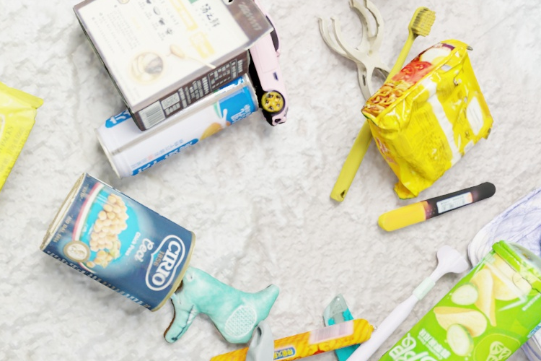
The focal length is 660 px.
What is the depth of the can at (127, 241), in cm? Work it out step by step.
Endpoints: (58, 212), (182, 280)
True span ≈ 11.9 cm
Span in pixels = √((182 − 58)² + (280 − 212)²) = 141 px
Depth = focal length × true span / span in pixels = 660 × 11.9 / 141 = 55.7 cm
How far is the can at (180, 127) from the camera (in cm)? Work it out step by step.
Endpoints: (104, 154), (249, 79)
True span ≈ 14.0 cm
Span in pixels = √((249 − 104)² + (154 − 79)²) = 163 px
Depth = focal length × true span / span in pixels = 660 × 14.0 / 163 = 56.7 cm
